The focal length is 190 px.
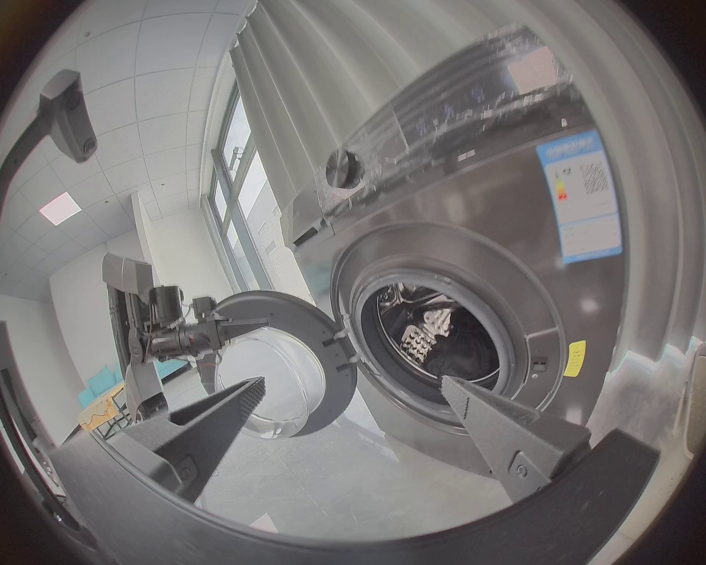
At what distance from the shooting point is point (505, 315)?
0.636ft

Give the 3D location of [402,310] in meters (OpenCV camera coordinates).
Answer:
(0.169, 0.094, 0.647)

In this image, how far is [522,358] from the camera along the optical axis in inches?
7.48

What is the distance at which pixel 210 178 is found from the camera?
2.516 m

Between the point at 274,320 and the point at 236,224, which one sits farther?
the point at 236,224

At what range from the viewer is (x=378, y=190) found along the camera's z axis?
0.233 meters

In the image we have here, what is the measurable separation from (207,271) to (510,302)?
4003mm

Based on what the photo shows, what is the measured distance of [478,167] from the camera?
0.146 meters

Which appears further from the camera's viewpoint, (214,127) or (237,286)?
(237,286)

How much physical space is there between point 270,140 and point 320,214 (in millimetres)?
1100

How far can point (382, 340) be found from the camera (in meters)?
0.459

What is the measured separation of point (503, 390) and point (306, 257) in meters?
0.472

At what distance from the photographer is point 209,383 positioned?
0.426m

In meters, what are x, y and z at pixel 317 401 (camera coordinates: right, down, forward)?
(-0.094, 0.309, 0.447)

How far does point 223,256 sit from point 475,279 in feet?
12.634

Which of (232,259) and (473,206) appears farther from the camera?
(232,259)

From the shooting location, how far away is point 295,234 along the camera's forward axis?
424 millimetres
